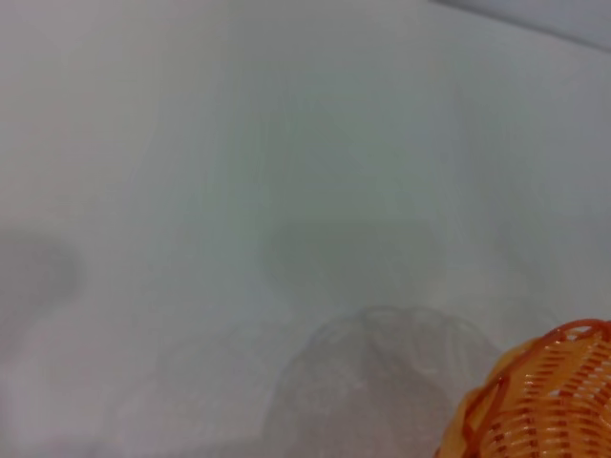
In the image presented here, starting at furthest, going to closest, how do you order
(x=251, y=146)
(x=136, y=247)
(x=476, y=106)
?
(x=476, y=106) → (x=251, y=146) → (x=136, y=247)

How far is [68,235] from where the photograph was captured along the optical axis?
0.802 ft

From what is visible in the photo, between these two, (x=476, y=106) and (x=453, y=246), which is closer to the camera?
(x=453, y=246)

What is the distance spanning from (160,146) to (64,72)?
53 millimetres

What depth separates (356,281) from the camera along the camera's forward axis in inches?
12.26

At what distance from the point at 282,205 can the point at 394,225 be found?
74 mm

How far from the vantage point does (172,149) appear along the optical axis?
0.284m

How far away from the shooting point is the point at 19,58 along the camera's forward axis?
26.0cm

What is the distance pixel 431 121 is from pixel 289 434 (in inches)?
9.01

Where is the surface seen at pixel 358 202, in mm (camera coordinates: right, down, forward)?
(34, -17, 332)

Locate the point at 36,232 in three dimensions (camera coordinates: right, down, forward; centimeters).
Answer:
(-10.7, 0.0, 23.9)

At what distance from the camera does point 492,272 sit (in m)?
0.369

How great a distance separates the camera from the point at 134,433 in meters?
0.230

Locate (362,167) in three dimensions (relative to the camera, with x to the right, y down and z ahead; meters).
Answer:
(0.037, -0.038, 0.344)

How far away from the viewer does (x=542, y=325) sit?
0.376 m

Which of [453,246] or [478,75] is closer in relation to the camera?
[453,246]

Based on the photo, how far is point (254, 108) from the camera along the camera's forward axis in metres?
0.318

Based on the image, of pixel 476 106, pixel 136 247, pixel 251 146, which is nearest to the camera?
pixel 136 247

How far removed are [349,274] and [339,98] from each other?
113 millimetres

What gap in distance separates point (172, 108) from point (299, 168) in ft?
0.243

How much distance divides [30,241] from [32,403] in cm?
6.3

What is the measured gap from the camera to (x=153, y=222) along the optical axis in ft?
0.872

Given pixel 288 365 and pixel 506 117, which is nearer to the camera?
pixel 288 365
